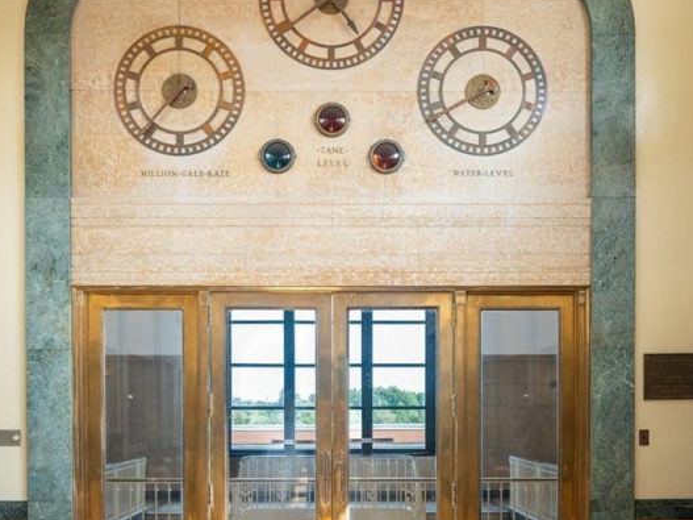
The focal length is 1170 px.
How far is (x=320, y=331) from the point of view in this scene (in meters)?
7.84

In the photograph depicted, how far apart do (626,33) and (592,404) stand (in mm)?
2484

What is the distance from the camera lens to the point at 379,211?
777cm

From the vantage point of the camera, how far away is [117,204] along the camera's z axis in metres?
7.73

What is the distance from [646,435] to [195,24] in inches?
160

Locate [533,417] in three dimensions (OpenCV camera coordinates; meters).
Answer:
(1.25, 1.06, 7.86)

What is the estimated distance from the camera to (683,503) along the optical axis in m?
7.71

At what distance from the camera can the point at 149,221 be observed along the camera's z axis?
305 inches

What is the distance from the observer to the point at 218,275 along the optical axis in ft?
25.4

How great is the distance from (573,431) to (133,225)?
128 inches

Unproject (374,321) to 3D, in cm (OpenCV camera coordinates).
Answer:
(19, 42, 788)

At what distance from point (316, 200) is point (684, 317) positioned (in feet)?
8.43

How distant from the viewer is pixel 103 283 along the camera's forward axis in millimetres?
7718

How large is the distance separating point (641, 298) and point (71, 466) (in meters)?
3.92

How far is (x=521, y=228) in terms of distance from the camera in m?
7.81

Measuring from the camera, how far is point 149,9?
781cm

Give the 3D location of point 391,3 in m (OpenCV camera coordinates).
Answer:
(0.30, -1.72, 7.83)

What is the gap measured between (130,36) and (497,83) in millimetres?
2481
